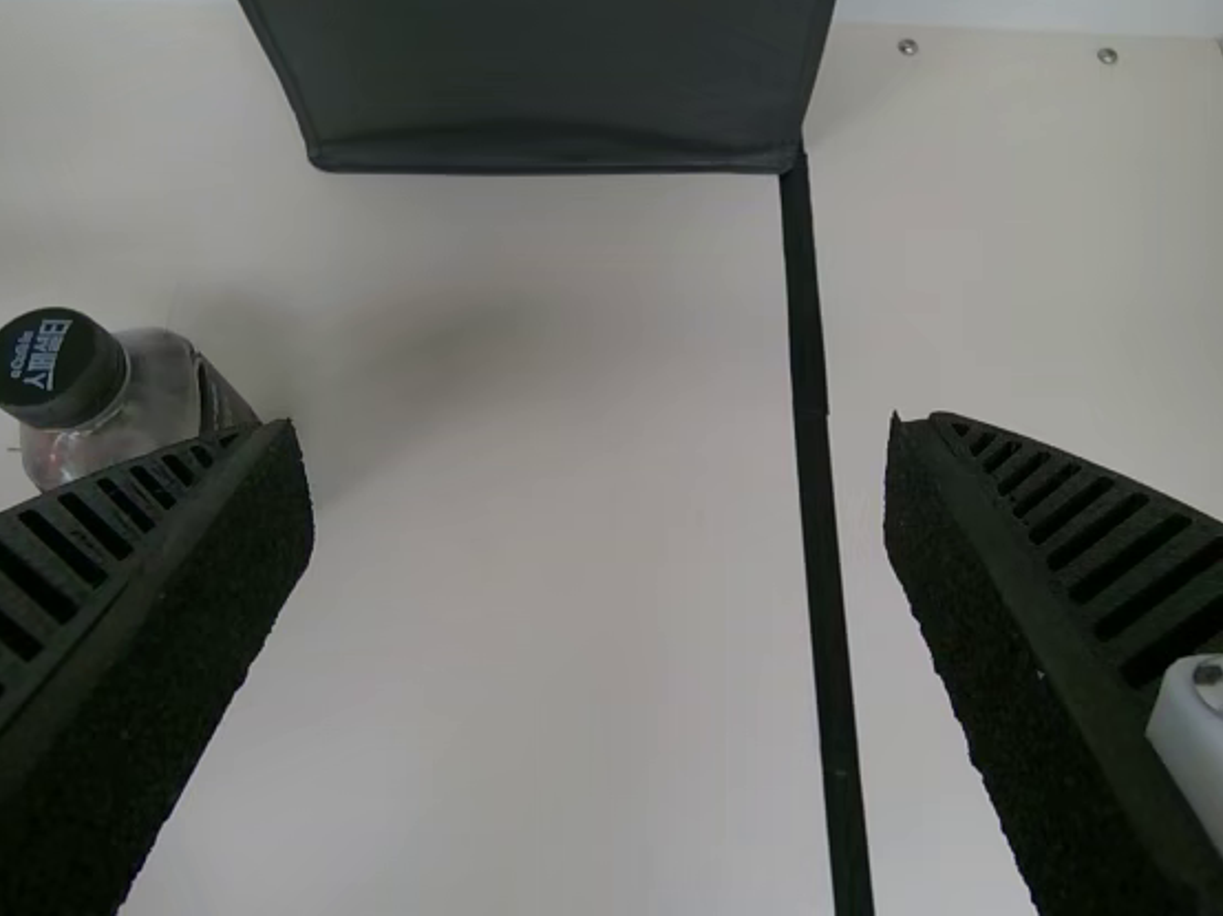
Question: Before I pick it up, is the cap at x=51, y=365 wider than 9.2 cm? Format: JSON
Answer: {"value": false}

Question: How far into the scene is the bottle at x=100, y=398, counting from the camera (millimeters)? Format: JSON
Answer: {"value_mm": 296}

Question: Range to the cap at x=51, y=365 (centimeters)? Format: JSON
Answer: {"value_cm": 28.7}

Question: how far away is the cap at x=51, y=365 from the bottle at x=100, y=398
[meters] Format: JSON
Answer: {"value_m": 0.018}

